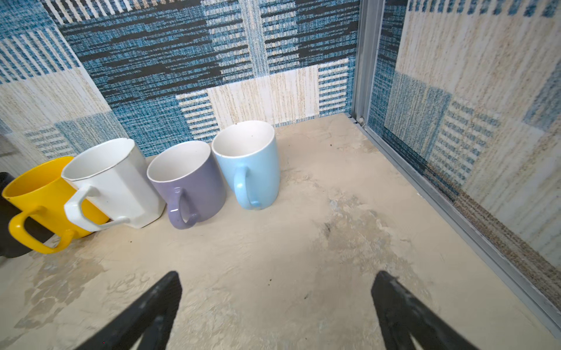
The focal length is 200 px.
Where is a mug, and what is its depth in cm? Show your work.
Location: (244, 145)
Edge pixels: (240, 122), (253, 209)
Apparent size = sqrt((253 - 240)^2 + (209 - 122)^2) = 88 px
Actual size: about 11.7 cm
Depth = focal length * actual size / apparent size = 200 * 11.7 / 88 = 26.6 cm
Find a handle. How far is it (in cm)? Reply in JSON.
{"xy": [88, 191], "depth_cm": 22.5}
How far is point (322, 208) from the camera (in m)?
0.284
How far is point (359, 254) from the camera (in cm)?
22.9
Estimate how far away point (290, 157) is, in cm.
38.2
